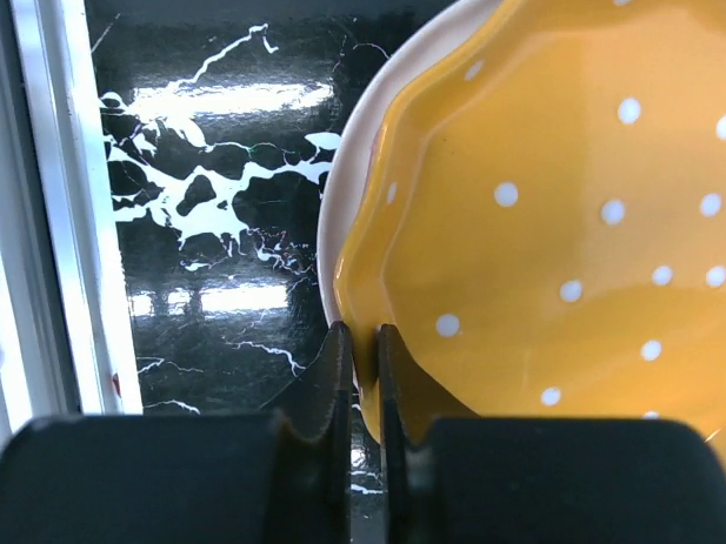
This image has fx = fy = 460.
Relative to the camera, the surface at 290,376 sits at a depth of 19.4 centimetres.
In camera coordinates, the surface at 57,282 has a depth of 19.6 centimetres.
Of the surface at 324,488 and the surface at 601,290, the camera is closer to the surface at 324,488.
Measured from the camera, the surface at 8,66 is 18.0 centimetres away.
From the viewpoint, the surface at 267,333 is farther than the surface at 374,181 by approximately 5.6 centimetres.
